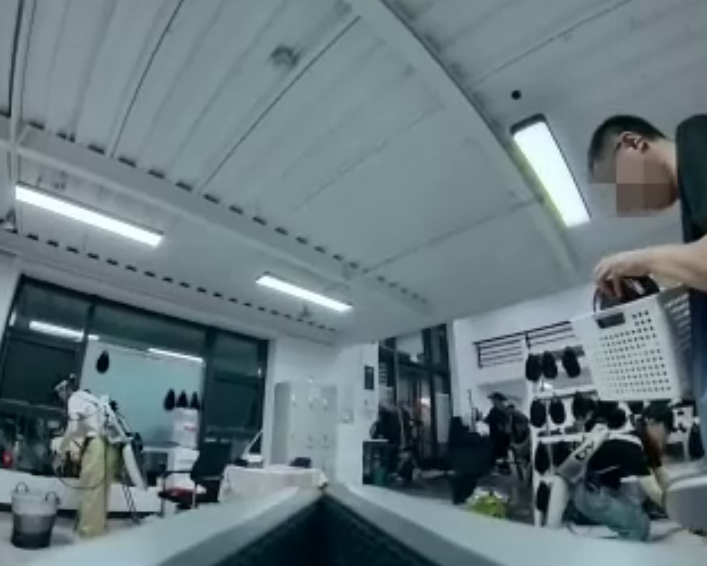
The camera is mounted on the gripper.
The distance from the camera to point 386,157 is 2.4m.
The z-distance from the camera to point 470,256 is 3.6m.
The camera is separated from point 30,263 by 2.9m.
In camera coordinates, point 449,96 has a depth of 1.7m.
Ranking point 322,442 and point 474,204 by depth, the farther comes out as point 322,442.
